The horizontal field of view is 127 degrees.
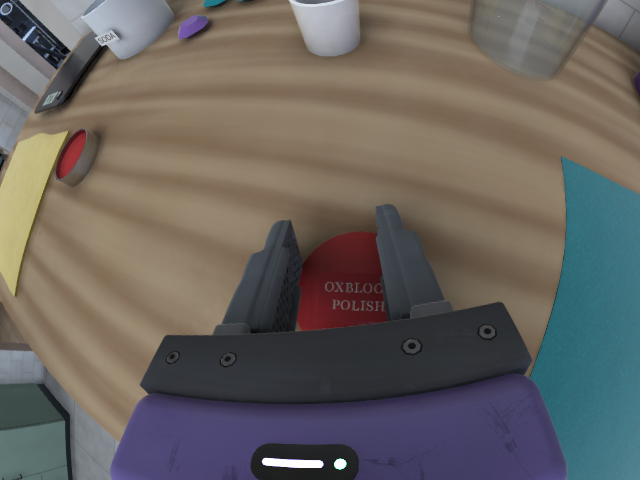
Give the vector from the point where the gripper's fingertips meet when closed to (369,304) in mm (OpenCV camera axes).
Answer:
(17, 37, -3)

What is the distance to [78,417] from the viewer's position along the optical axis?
1.11 meters

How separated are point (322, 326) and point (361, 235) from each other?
0.06 meters

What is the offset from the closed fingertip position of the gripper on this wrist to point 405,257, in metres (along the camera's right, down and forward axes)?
(0.022, 0.009, -0.053)

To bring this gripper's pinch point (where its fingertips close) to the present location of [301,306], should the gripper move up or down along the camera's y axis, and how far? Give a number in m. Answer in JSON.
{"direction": "down", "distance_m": 0.039}

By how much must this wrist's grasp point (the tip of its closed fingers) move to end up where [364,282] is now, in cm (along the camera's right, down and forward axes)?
(1.5, 2.5, 0.0)

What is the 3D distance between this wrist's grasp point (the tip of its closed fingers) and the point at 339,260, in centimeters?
1.5

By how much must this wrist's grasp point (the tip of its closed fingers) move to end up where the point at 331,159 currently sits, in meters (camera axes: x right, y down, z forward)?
(-0.001, -0.051, 0.034)

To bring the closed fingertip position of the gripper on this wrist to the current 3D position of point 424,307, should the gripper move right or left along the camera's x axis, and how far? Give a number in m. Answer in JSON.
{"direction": "right", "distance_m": 0.020}

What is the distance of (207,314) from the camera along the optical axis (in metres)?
0.18

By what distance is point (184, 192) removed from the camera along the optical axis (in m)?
0.20

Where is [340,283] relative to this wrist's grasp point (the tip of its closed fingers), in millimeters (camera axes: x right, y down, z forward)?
(2, 26, 2)

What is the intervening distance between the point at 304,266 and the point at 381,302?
0.155 feet

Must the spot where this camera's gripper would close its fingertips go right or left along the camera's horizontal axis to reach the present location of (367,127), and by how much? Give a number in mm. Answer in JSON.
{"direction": "right", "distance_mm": 24}

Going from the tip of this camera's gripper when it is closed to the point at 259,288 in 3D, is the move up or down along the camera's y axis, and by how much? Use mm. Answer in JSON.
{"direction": "down", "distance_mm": 20}

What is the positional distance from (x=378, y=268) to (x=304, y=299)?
0.145 ft

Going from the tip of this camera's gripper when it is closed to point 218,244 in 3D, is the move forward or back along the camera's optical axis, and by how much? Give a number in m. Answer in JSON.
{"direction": "forward", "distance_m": 0.034}

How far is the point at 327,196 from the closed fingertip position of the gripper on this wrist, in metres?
0.04

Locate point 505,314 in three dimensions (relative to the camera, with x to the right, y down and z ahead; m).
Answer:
(0.044, 0.018, 0.057)

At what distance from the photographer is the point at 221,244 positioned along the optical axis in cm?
18.7
